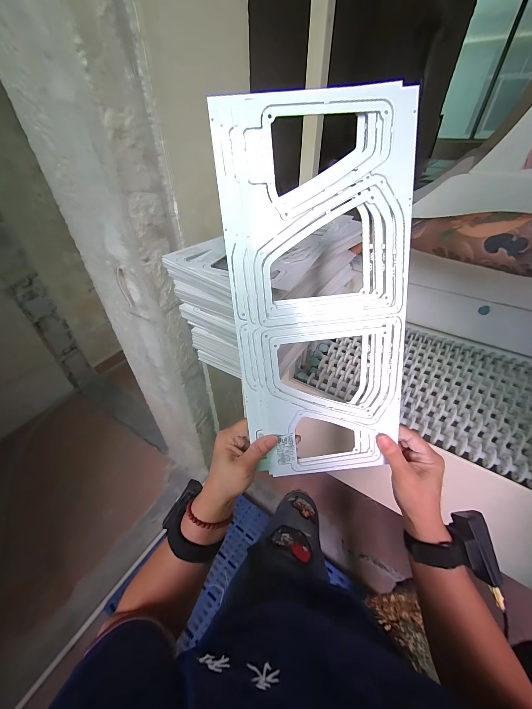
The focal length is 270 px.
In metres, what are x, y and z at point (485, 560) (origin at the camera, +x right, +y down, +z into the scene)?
(0.256, 0.240, 0.309)

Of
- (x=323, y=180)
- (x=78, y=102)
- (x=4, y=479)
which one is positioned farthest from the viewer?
(x=4, y=479)

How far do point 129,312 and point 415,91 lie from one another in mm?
826

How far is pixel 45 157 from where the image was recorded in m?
0.607

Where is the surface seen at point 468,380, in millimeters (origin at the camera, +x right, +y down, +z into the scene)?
(513, 67, 673)

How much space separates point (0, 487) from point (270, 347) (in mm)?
2010

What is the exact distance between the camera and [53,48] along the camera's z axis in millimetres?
456

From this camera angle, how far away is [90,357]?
1.962m

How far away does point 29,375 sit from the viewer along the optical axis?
5.277 ft

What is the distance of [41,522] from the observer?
1263 millimetres

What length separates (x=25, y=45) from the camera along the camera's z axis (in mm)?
476

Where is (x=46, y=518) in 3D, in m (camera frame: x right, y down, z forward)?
(-1.060, 0.794, 1.279)

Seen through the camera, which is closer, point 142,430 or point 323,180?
point 323,180

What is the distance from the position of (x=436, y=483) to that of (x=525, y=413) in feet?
1.478

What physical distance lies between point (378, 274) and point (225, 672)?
36.5cm

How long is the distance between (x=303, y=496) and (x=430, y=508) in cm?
53.5

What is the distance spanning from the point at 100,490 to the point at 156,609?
4.492ft

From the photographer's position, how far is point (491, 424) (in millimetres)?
569

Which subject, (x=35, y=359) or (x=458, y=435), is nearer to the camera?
(x=458, y=435)

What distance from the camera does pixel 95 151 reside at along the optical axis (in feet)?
1.744

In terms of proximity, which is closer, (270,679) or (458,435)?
(270,679)

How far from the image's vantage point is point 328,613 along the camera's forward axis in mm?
306

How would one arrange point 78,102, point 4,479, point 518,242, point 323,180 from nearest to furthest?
point 323,180
point 518,242
point 78,102
point 4,479
